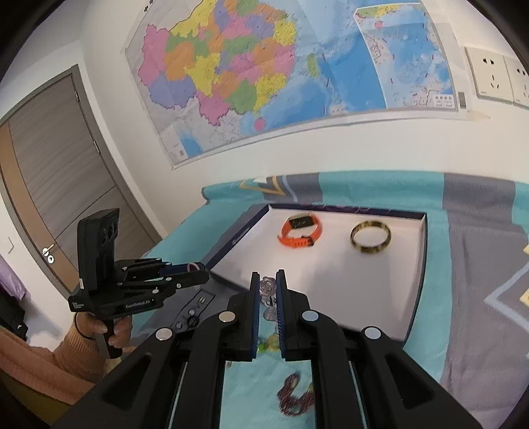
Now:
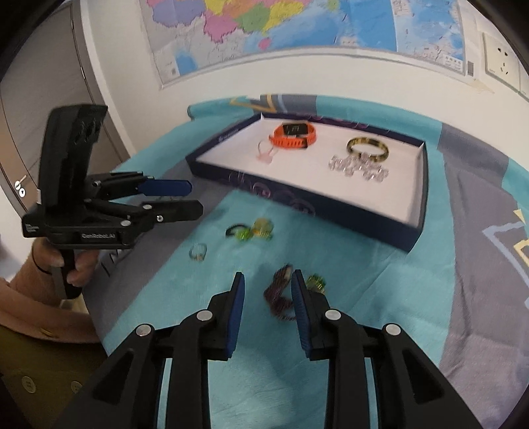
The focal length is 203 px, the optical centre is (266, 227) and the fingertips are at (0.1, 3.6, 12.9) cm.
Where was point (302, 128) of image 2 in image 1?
[308, 221]
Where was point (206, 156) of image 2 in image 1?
[223, 263]
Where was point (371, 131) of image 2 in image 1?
[373, 213]
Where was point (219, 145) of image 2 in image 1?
[233, 248]
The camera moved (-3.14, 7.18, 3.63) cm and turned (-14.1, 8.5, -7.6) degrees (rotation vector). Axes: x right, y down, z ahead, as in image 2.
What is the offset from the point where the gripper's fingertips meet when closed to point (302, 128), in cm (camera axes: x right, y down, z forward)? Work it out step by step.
Same point in image 1: (308, 221)
Lens distortion: too large to triangulate
Depth by eye ≈ 29.4 cm
Right of the camera ≈ 5.9 cm
Down from the camera ≈ -15.9 cm
From the fingertips = (right, down, depth) - fingertips = (5.9, -15.9, 29.4) - (0.1, 3.6, 12.9) = (5.8, -19.5, 16.5) cm
Between the fingers? no
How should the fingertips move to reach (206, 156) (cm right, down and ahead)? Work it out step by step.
Same point in image 1: (223, 263)
Lens distortion: too large to triangulate
Depth by eye ≈ 28.8 cm
Right of the camera ≈ -9.2 cm
Down from the camera ≈ -11.0 cm
From the fingertips = (right, down, depth) - fingertips = (-9.2, -11.0, 28.8) - (0.1, 3.6, 12.9) = (-9.3, -14.6, 15.9) cm
Between the fingers? no
